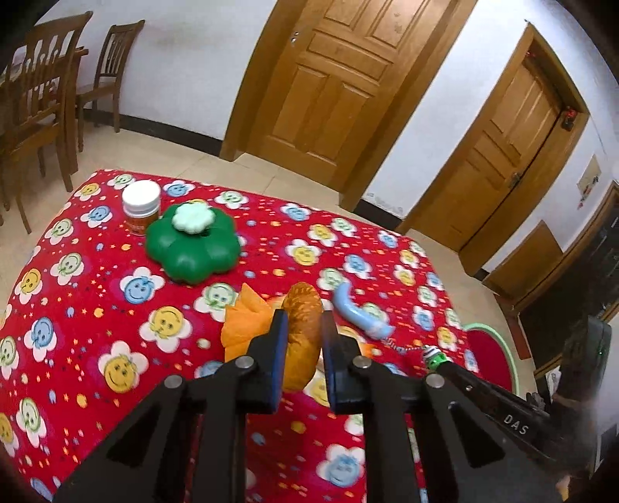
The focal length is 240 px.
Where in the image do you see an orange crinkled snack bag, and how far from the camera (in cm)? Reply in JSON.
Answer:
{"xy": [247, 324], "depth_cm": 12.3}

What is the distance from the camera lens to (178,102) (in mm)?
1169

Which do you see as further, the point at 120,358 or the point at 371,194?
the point at 371,194

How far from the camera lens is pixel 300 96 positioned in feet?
4.245

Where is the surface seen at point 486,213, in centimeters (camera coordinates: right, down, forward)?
(159.9, -38.0, 165.6)

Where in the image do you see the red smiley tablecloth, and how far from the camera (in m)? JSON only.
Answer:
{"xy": [116, 310], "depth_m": 0.141}

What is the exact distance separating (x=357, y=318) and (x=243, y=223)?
0.163 metres

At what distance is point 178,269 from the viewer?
6.99 inches

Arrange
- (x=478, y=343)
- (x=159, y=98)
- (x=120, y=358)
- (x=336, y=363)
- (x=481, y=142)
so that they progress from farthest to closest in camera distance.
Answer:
1. (x=481, y=142)
2. (x=159, y=98)
3. (x=478, y=343)
4. (x=120, y=358)
5. (x=336, y=363)

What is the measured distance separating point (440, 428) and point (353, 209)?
1.589 metres

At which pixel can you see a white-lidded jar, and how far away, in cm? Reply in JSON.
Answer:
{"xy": [141, 201], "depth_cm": 17.6}

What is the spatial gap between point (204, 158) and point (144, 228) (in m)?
1.426

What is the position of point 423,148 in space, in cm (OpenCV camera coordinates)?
(70.1, -65.1, 121.2)

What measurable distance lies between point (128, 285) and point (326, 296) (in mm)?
190

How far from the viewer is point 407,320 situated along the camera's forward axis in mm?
264

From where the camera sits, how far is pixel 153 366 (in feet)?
0.428

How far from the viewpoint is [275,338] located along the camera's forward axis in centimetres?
9.1

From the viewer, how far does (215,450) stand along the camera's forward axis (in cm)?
3.9

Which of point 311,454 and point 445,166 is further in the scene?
point 445,166

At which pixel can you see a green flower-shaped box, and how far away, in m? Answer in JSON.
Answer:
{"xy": [194, 248], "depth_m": 0.188}

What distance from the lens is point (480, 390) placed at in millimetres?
115
